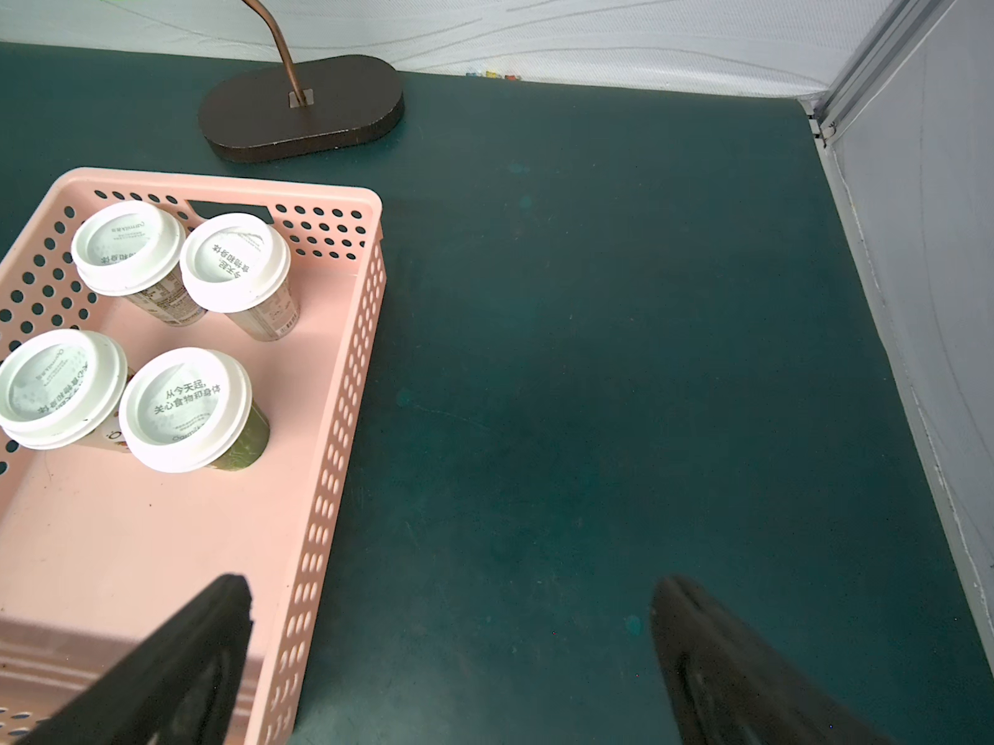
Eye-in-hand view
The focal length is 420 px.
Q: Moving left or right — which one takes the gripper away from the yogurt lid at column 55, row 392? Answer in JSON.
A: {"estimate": "right"}
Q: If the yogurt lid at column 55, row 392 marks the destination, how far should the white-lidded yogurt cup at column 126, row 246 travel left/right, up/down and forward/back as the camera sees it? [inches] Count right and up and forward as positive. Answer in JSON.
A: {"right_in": -0.5, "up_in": -3.8, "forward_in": -1.7}
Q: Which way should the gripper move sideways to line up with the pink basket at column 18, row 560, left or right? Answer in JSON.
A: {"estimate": "left"}
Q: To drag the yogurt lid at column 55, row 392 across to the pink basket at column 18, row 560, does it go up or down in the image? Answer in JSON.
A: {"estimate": "down"}
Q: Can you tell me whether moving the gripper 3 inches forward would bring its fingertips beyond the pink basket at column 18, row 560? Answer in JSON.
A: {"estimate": false}
